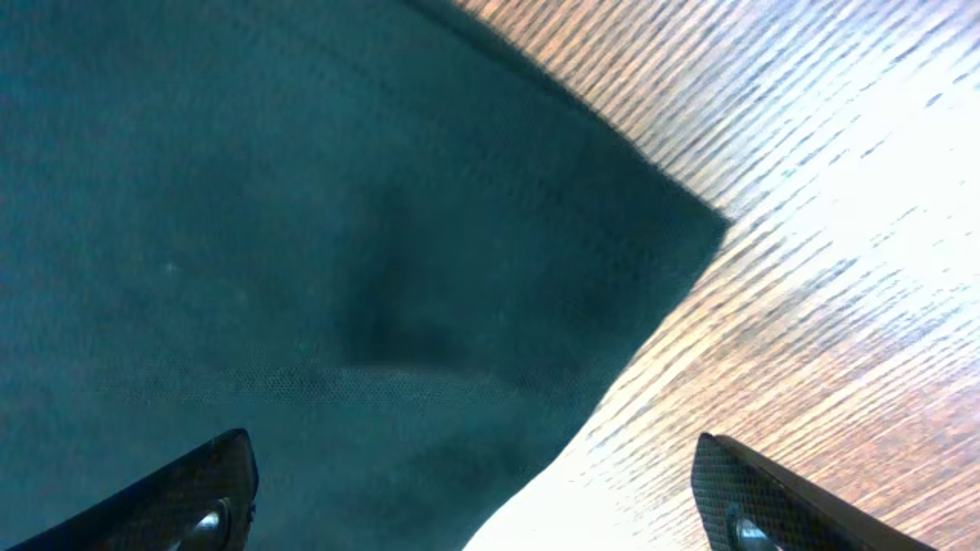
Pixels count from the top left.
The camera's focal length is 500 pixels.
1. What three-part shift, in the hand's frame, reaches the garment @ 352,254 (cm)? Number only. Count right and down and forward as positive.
(-3.0, -2.9, 3.1)
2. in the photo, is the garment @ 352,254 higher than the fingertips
yes
